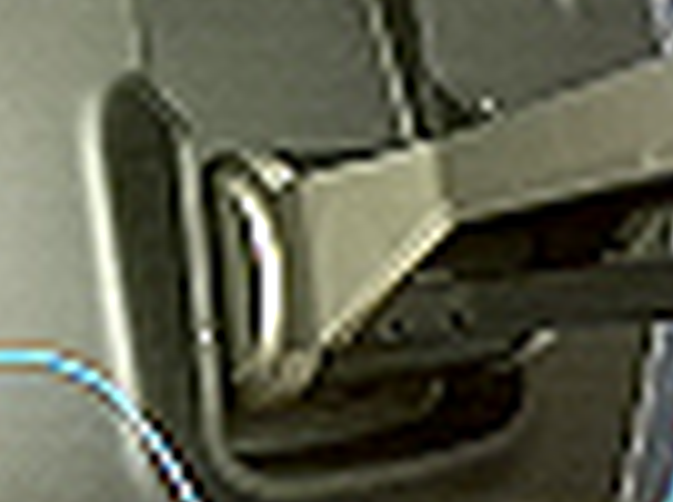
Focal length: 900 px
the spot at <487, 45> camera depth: 23.8 in.
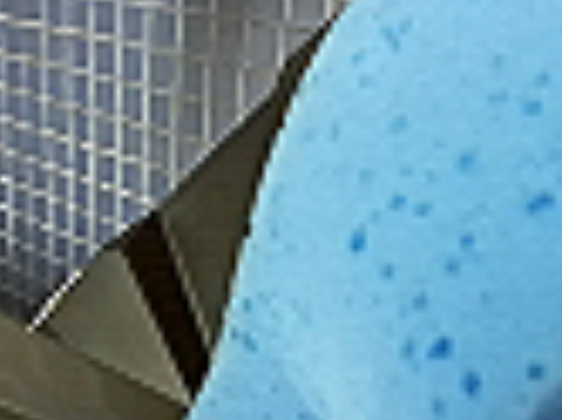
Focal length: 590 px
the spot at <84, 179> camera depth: 36.2 in.
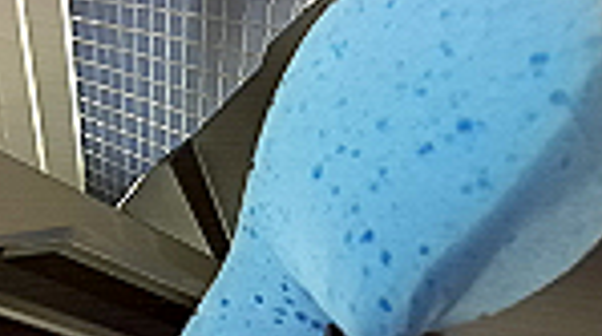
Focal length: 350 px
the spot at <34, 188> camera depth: 8.0 in.
